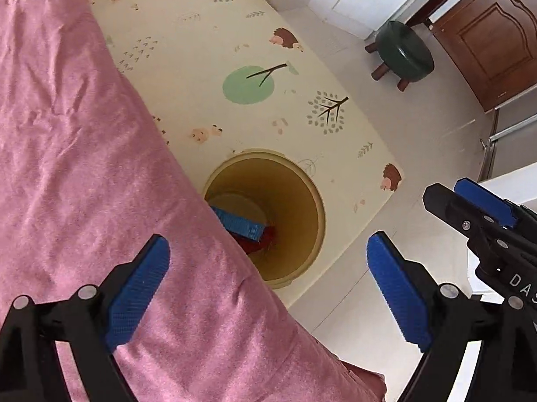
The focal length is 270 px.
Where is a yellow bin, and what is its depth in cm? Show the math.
Pixel: (302, 187)
Edge pixels: (234, 156), (312, 264)
Apparent span = √((312 − 234)² + (264 − 156)²) = 133 px
Real span ≈ 28.2 cm
Depth = focal length × real span ÷ apparent span = 270 × 28.2 ÷ 133 = 57.2 cm
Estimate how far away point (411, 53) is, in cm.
107.6
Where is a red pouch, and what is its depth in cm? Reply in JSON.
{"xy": [256, 243], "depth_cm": 74.0}
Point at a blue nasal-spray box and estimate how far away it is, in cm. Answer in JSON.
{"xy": [238, 221], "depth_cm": 67.9}
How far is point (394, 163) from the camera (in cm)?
110.1
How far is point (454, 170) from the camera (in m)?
1.323
